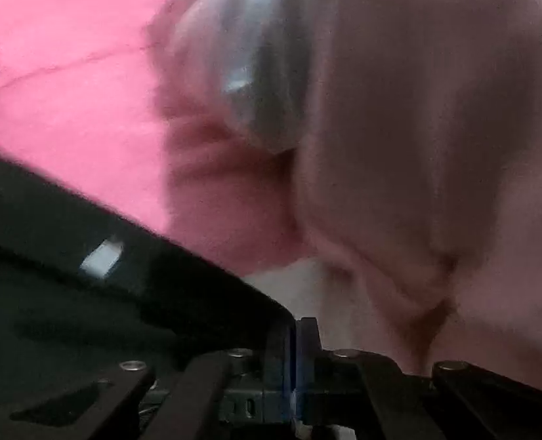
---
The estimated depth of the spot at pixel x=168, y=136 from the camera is 22.6 centimeters.
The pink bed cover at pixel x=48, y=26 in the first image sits 24.9 centimeters from the camera.
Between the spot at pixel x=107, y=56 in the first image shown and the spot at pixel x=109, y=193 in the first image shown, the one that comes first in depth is the spot at pixel x=109, y=193 in the first image shown.
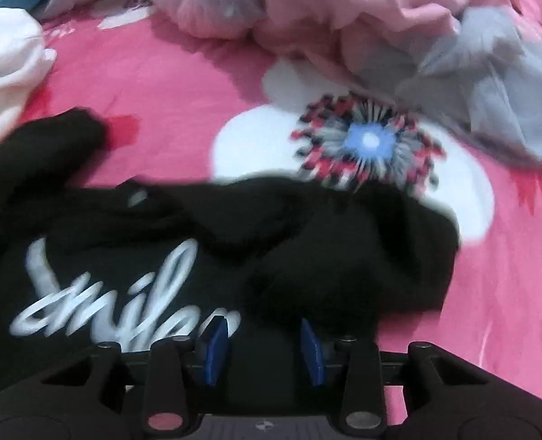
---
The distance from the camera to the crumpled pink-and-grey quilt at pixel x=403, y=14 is 20.3 centimeters.
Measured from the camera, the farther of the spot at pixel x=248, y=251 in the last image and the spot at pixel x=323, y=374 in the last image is the spot at pixel x=248, y=251 in the last image.
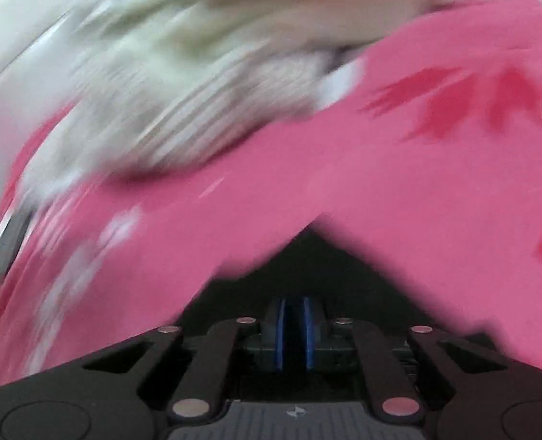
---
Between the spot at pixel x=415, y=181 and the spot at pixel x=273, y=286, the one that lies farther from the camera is the spot at pixel x=415, y=181.
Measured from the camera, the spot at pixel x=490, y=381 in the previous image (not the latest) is 6.3 centimeters away.
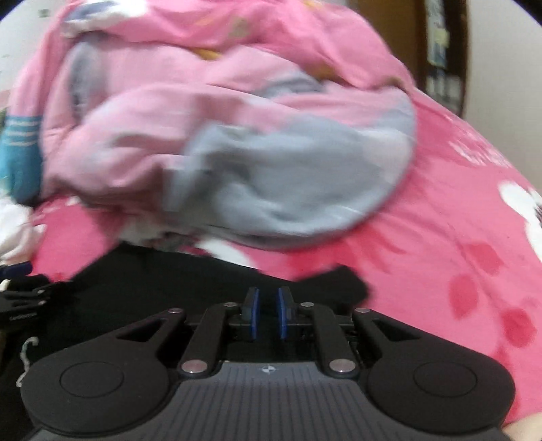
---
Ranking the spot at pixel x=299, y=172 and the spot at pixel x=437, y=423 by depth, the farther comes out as the spot at pixel x=299, y=172.
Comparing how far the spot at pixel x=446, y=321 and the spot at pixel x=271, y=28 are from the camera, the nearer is the spot at pixel x=446, y=321.
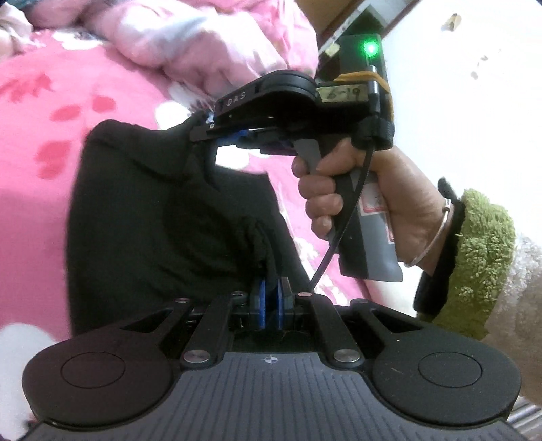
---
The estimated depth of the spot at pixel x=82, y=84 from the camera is 29.9 centimeters.
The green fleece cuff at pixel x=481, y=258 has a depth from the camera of 12.1 centimeters.
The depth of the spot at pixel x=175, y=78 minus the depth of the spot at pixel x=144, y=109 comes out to 8.4 centimeters.
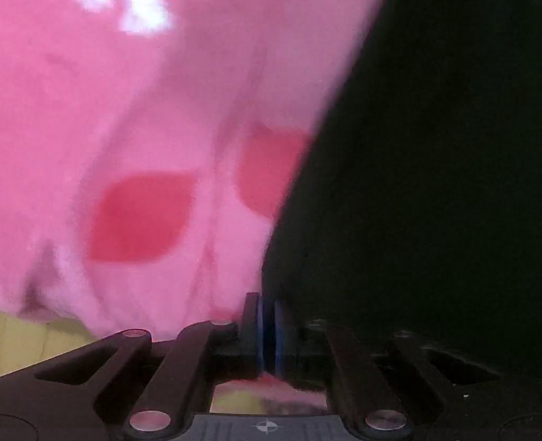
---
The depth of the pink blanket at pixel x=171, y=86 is 18.9 centimeters.
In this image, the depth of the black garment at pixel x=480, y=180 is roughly 18.4 centimeters.
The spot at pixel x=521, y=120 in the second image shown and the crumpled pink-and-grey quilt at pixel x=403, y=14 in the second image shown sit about 15.6 centimeters from each other.
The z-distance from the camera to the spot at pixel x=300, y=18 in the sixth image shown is 20.1 centimeters.
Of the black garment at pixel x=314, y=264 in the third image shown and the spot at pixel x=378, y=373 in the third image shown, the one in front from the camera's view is the spot at pixel x=378, y=373 in the third image shown.
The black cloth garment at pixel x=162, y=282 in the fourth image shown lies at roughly 22.9 centimeters from the camera.
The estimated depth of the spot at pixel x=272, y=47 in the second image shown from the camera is 33.4 centimeters.
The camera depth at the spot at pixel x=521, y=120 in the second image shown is 25.2 centimeters.
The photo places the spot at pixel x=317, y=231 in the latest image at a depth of 17.7 centimeters.
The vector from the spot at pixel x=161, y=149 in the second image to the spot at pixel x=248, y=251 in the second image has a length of 11.9 centimeters.
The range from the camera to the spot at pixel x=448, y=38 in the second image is 22.5 centimeters.
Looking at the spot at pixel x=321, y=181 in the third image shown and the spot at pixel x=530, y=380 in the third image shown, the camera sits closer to the spot at pixel x=530, y=380 in the third image shown.
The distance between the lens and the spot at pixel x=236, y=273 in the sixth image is 17.1 centimeters.
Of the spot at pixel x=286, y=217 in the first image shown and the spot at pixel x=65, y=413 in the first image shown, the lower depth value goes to the spot at pixel x=65, y=413 in the first image shown.
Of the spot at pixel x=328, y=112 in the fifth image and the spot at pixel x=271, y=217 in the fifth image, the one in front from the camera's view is the spot at pixel x=328, y=112 in the fifth image.
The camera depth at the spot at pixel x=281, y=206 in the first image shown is 22.0 centimeters.
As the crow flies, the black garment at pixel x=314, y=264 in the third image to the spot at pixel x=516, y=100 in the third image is 16.7 centimeters.
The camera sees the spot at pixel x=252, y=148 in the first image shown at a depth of 23.6 centimeters.
